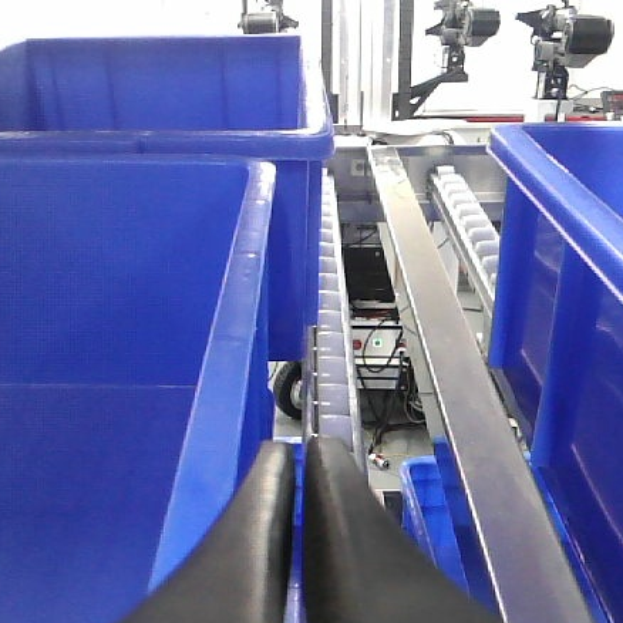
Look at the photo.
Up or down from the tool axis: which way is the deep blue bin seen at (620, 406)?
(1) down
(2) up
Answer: (1)
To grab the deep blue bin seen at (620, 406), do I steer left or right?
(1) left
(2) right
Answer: (2)
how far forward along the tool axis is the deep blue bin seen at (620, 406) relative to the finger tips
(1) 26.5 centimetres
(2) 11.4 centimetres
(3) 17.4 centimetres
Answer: (3)
